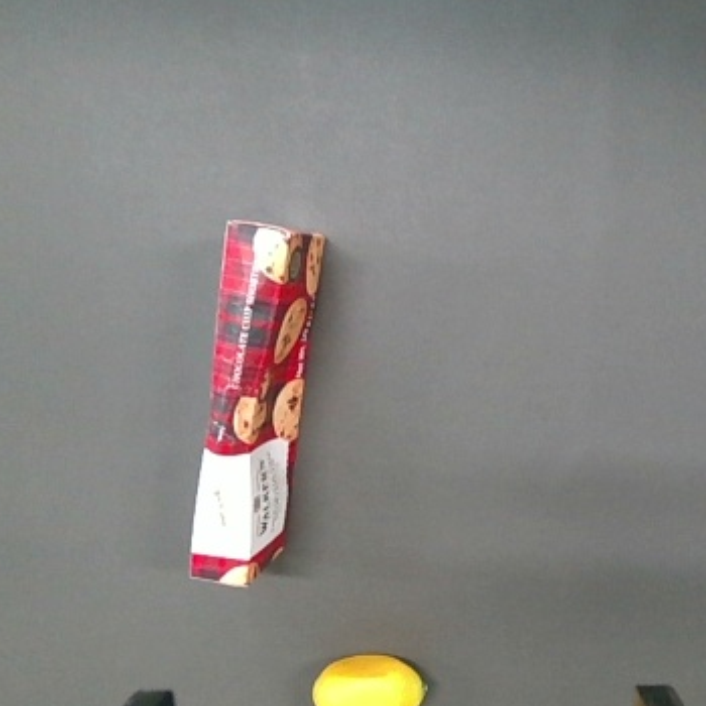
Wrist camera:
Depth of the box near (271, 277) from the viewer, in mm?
The box near (271, 277) sits about 466 mm away.
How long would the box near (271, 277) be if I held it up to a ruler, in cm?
Looks like 22.8 cm.
